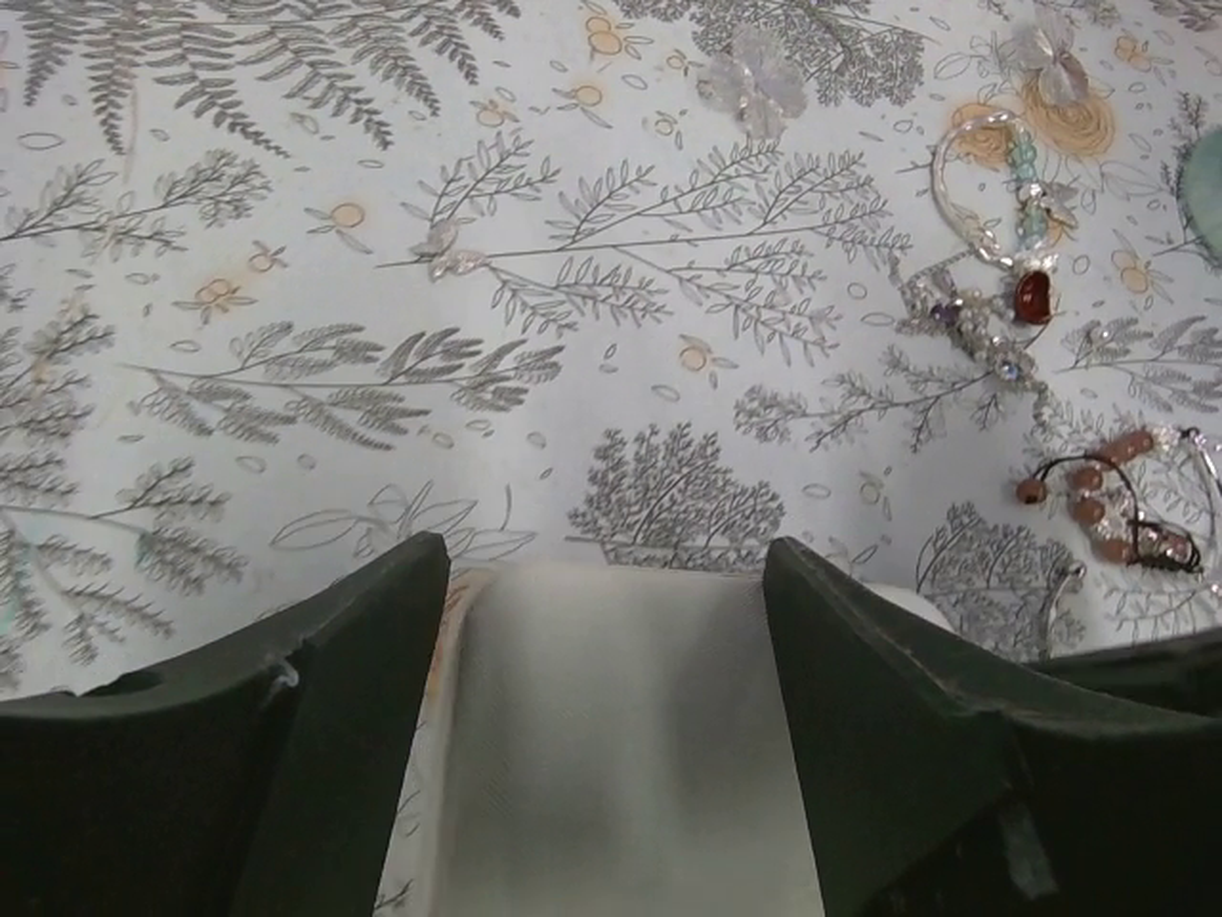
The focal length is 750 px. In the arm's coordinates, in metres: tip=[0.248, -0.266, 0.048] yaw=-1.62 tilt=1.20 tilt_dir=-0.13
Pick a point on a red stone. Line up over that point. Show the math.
Red stone: pixel (1033, 297)
Where the gripper would land: (596, 561)
Gap right in the picture ~ 0.151 m
Gap up in the picture ~ 0.100 m
Picture right, in the arm's axes = (cos(yaw), sin(yaw)) = (cos(-1.62), sin(-1.62)) = (-0.049, -0.999)
Picture up, in the arm's axes = (-sin(yaw), cos(yaw)) = (0.999, -0.049)
Move = gap right * picture right + gap up * picture up = 0.151 * (-0.049, -0.999) + 0.100 * (0.999, -0.049) = (0.093, -0.156) m
Target = tip + move = (0.248, -0.266) + (0.093, -0.156) = (0.341, -0.422) m
Length of the move = sqrt(0.093**2 + (-0.156)**2) = 0.182 m
Lined up before moving (within 0.02 m)? 0.182 >= 0.02, so no
